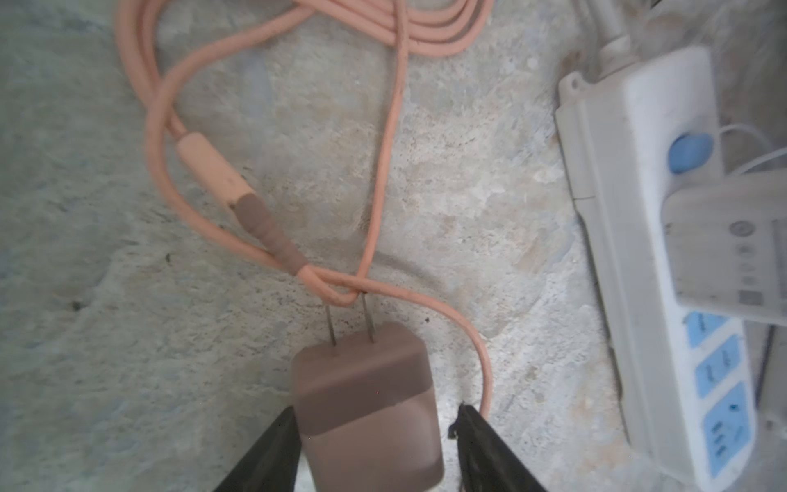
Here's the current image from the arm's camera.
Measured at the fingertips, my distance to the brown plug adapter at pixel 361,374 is 0.026 m.
